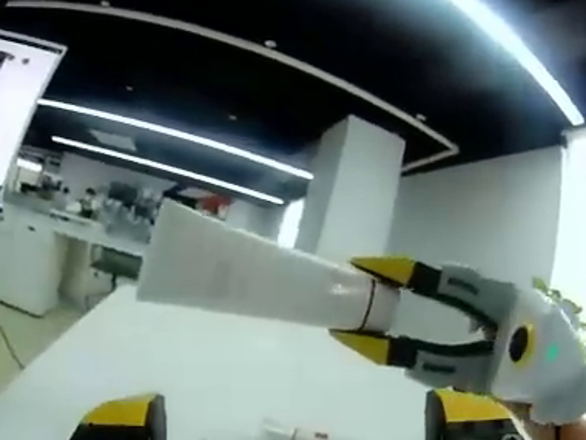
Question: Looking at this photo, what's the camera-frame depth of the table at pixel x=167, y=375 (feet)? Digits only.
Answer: 1.4

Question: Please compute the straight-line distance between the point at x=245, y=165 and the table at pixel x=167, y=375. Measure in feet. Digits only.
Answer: 16.5

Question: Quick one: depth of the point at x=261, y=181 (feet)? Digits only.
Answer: 17.6

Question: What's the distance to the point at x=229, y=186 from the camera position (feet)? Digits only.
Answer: 16.9

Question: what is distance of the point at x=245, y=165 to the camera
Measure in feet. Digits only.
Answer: 17.3

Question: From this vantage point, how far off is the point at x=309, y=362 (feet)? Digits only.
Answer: 2.3

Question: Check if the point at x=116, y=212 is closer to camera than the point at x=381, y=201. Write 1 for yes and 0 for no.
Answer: 0

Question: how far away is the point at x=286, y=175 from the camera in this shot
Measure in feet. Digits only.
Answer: 17.4

